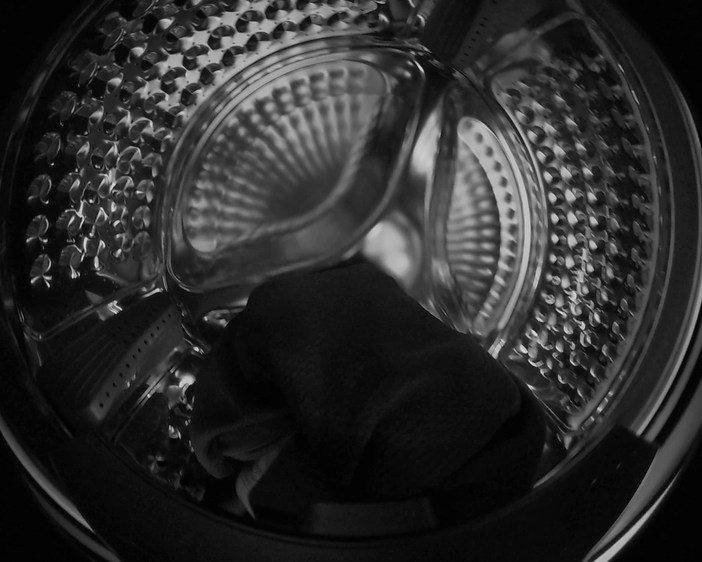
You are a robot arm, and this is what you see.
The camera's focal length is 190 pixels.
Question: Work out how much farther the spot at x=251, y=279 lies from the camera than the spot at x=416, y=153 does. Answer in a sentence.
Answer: Along the optical axis, the spot at x=251, y=279 is offset behind the spot at x=416, y=153 by 3.3 centimetres.

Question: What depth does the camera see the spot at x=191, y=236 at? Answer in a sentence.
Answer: In camera coordinates, the spot at x=191, y=236 has a depth of 17.0 centimetres.

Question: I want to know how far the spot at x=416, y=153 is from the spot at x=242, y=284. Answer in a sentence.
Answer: The estimated distance from the spot at x=242, y=284 to the spot at x=416, y=153 is 21.4 centimetres.

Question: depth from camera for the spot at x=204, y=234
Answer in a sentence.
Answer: The estimated depth of the spot at x=204, y=234 from the camera is 17.1 centimetres.

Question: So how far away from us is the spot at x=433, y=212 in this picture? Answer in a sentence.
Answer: The z-distance from the camera to the spot at x=433, y=212 is 16.2 centimetres.

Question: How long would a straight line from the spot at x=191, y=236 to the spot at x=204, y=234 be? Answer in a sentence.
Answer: The segment joining the spot at x=191, y=236 and the spot at x=204, y=234 has a length of 1.9 centimetres.

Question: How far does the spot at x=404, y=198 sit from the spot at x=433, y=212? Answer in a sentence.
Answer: The distance separating the spot at x=433, y=212 and the spot at x=404, y=198 is roughly 3.1 centimetres.

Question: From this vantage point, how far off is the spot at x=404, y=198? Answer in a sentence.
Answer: The camera depth at the spot at x=404, y=198 is 15.6 centimetres.

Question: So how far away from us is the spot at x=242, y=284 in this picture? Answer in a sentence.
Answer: From where the picture was taken, the spot at x=242, y=284 is about 18.4 centimetres away.

